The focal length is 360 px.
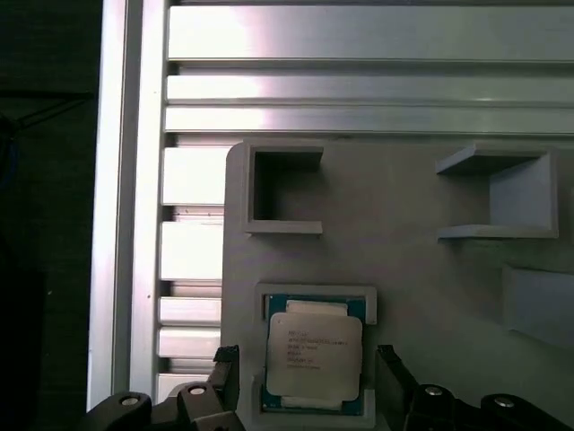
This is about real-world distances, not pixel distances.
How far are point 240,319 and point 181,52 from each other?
5.78 inches

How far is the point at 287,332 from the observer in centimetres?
16.3

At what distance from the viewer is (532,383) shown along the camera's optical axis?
0.571ft

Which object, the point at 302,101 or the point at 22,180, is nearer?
the point at 302,101

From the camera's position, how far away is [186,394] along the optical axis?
105mm

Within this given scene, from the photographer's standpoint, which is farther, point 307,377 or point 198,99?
point 198,99

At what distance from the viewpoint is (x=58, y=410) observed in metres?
1.009

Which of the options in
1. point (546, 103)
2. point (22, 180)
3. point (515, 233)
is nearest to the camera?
point (515, 233)

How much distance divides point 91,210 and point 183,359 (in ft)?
3.305

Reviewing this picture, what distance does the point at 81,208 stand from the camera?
1046 mm

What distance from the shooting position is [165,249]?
189mm

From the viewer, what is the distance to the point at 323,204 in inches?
7.15

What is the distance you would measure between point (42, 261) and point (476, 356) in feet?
3.888

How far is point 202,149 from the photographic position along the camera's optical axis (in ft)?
0.629

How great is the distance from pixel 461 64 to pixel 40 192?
119.4 cm

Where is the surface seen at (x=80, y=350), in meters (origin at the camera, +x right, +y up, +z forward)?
(-0.591, -0.379, 1.016)

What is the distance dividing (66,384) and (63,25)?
1.080 metres

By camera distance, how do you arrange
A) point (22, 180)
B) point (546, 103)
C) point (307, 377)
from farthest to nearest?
point (22, 180), point (546, 103), point (307, 377)

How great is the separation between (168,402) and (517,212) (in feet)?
0.522

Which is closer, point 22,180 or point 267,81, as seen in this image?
point 267,81

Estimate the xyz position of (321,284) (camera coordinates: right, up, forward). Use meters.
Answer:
(0.018, -0.033, 0.179)

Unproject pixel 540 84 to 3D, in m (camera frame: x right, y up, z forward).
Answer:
(0.137, 0.072, 0.189)

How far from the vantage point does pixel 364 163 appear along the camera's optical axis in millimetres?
182
